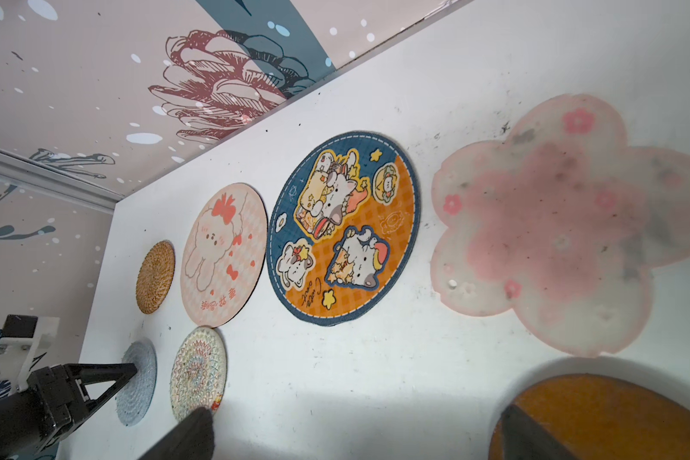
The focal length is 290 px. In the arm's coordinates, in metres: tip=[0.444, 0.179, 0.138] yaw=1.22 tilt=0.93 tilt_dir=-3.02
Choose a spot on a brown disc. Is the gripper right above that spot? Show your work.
Brown disc: at (661, 430)
Spot straight below the gripper: (454, 393)
Error right in the picture ≈ 0.097 m
Error up in the picture ≈ -0.009 m
Picture right, in the arm's axes = (cos(yaw), sin(yaw)) = (cos(1.22), sin(1.22)) = (0.344, 0.939)
Picture up, in the arm's axes = (-sin(yaw), cos(yaw)) = (-0.939, 0.344)
Move = error right × picture right + error up × picture up = 0.097 × (0.344, 0.939) + (-0.009) × (-0.939, 0.344) = (0.042, 0.088) m
New position = tip + move = (0.444, 0.179) + (0.042, 0.088) = (0.486, 0.267) m
Length of the move = √(0.042² + 0.088²) = 0.098 m
Lined up (within 0.02 m)? 0.098 ≥ 0.02, so no
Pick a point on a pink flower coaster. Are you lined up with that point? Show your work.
Pink flower coaster: at (572, 224)
Spot straight below the gripper: (454, 393)
Error right in the picture ≈ 0.082 m
Error up in the picture ≈ 0.094 m
Picture right, in the arm's axes = (cos(yaw), sin(yaw)) = (cos(1.22), sin(1.22)) = (0.344, 0.939)
Picture up, in the arm's axes = (-sin(yaw), cos(yaw)) = (-0.939, 0.344)
Move = error right × picture right + error up × picture up = 0.082 × (0.344, 0.939) + 0.094 × (-0.939, 0.344) = (-0.060, 0.109) m
New position = tip + move = (0.444, 0.179) + (-0.060, 0.109) = (0.384, 0.288) m
Length of the move = √((-0.060)² + 0.109²) = 0.124 m
Lined up (within 0.02 m)? 0.124 ≥ 0.02, so no
